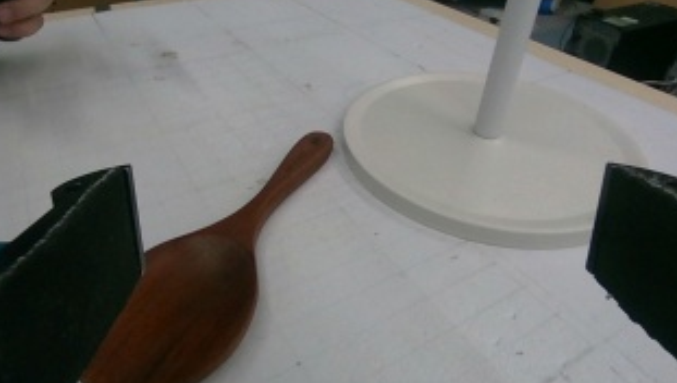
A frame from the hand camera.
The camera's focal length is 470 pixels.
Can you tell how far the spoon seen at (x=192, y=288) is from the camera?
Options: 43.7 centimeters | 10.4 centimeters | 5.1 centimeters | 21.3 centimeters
21.3 centimeters
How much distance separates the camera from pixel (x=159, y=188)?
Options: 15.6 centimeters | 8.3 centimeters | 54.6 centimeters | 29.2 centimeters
29.2 centimeters
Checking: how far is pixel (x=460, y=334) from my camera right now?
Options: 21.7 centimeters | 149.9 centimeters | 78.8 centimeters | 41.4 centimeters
21.7 centimeters
